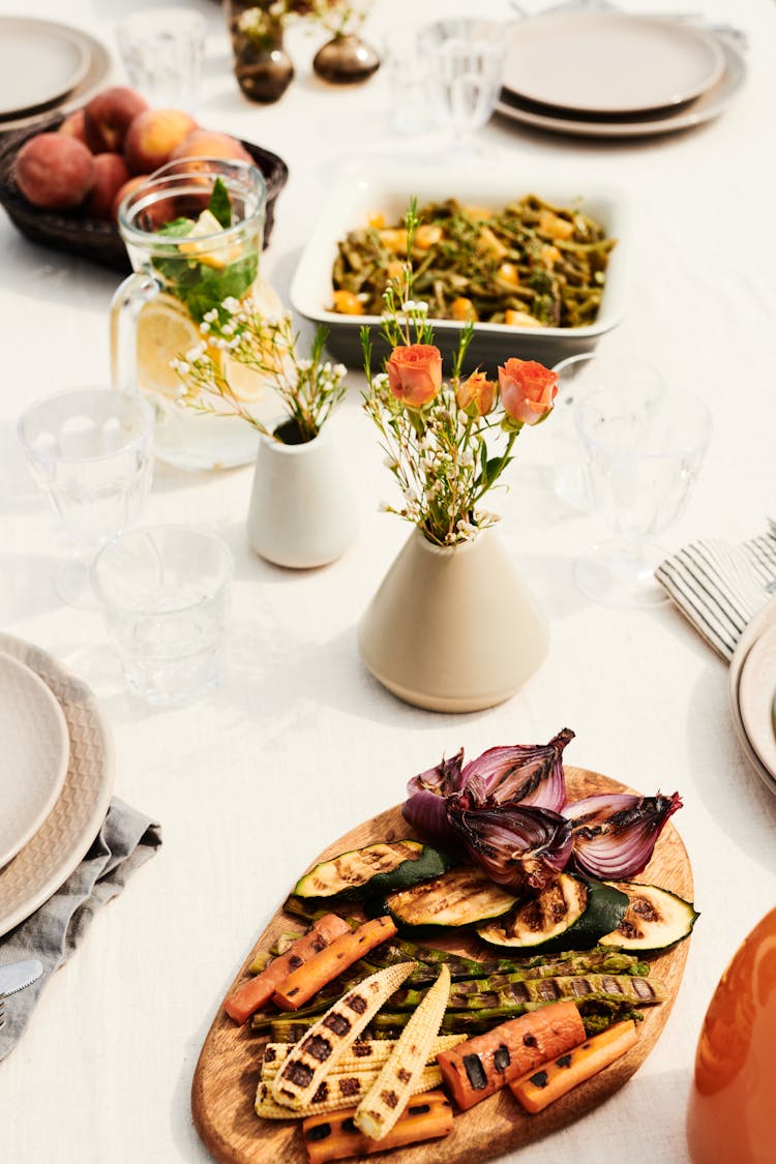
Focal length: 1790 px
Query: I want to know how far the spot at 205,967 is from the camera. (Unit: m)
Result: Looking through the camera, the spot at 205,967 is about 0.99 m away.
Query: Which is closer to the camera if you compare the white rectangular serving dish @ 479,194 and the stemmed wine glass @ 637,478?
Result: In the depth comparison of the white rectangular serving dish @ 479,194 and the stemmed wine glass @ 637,478, the closer one is the stemmed wine glass.
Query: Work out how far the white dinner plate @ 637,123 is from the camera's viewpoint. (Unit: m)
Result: The depth of the white dinner plate @ 637,123 is 1.68 m.
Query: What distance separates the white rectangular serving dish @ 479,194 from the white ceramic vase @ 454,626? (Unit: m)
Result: The Euclidean distance from the white rectangular serving dish @ 479,194 to the white ceramic vase @ 454,626 measures 0.53 m.
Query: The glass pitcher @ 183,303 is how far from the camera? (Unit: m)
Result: The glass pitcher @ 183,303 sits 1.24 m from the camera.
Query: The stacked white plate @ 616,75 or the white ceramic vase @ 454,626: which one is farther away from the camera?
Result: Of the stacked white plate @ 616,75 and the white ceramic vase @ 454,626, the more remote from the camera is the stacked white plate.
